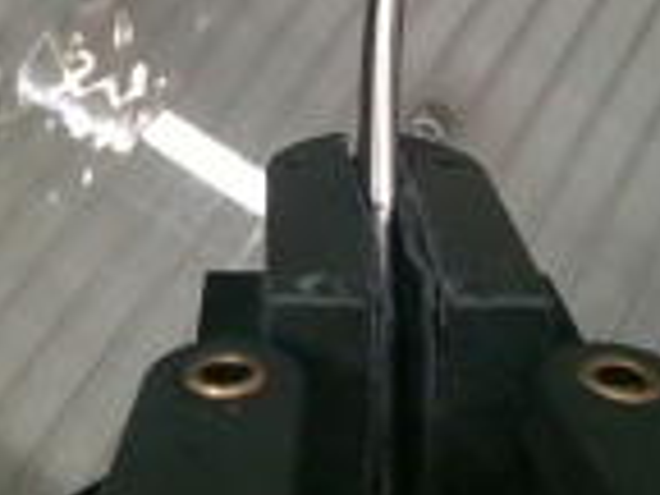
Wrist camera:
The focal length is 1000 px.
Q1. how far between the surface at (515, 355) and the ribbed bin floor at (579, 116)
Answer in m. Tell me briefly.
A1. Roughly 0.125 meters.

Q2. Using depth, how far is the surface at (139, 236) from the surface at (80, 378)? Answer in m. Tell me briefly.
A2. roughly 0.027 meters

Q3. What's the range from the camera to the ribbed bin floor at (579, 116)? Answer in m. Answer in a sentence.
A3. I'd estimate 0.192 meters.

Q4. Tell me if the surface at (511, 355) is beyond 0.1 meters from the camera.
A4. no

